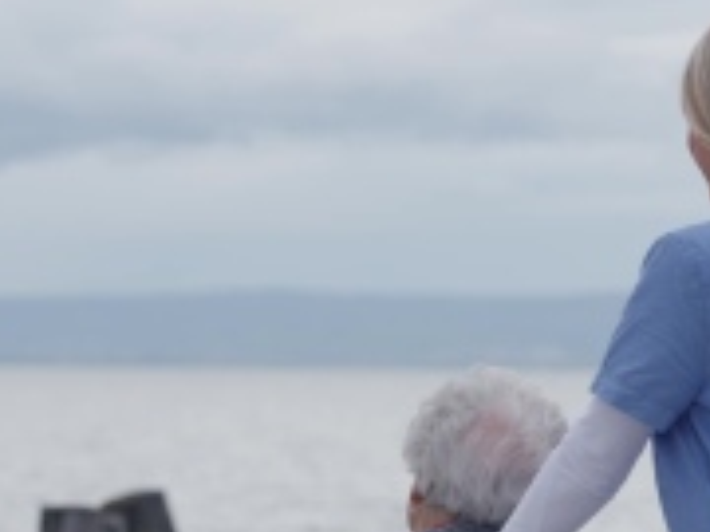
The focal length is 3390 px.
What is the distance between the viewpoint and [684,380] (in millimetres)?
4309

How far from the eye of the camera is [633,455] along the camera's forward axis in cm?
439

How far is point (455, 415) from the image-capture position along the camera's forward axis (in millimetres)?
4721

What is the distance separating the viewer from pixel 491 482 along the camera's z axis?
4718 millimetres

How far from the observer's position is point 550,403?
4.63 metres
